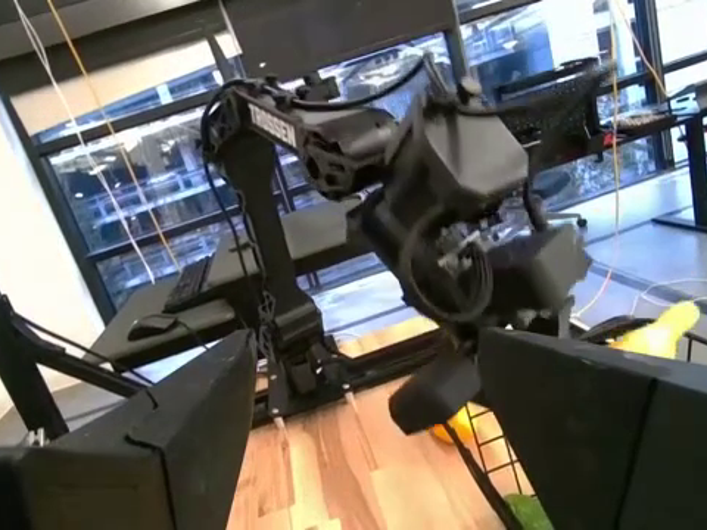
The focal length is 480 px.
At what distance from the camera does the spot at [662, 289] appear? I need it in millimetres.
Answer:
roughly 2509 millimetres
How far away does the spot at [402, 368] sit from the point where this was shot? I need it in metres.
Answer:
roughly 0.708 metres
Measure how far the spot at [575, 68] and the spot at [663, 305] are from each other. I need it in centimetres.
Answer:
roughly 120.1 centimetres
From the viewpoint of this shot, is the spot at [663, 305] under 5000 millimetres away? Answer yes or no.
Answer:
yes
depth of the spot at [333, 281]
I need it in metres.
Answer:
roughly 3.703 metres
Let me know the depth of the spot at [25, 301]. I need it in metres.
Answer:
roughly 2.994 metres
